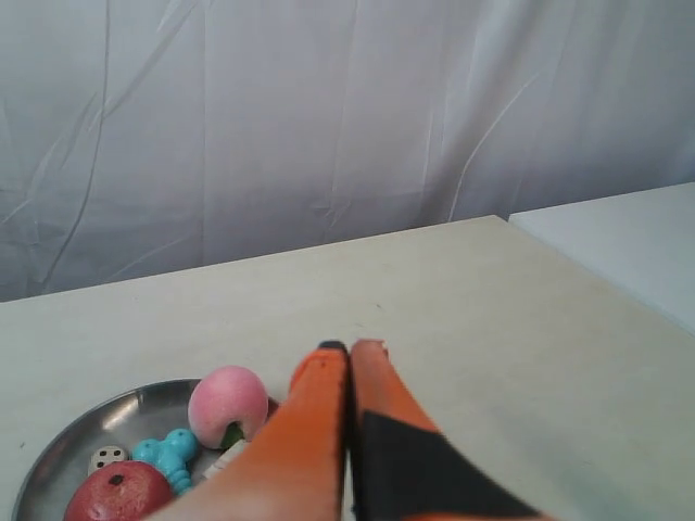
> Along the viewing direction, how far away is the spot at column 677, row 444, in inches?
approximately 24.9 in
> The spot at column 327, row 181 vs the spot at column 427, row 471: is the first one farther from the camera?
yes
> Find which of the spot at column 378, row 315 and the spot at column 419, row 124 lies farther from the camera.
the spot at column 419, row 124
> Estimate depth: the spot at column 636, row 254. Measure in inches.
approximately 41.2 in
> How far into the scene is the spot at column 504, row 90, counting from the camera, in inches?
approximately 44.2 in
> how far is it the spot at column 327, row 181 to the spot at column 677, row 444
Measure in inches.
approximately 26.3 in
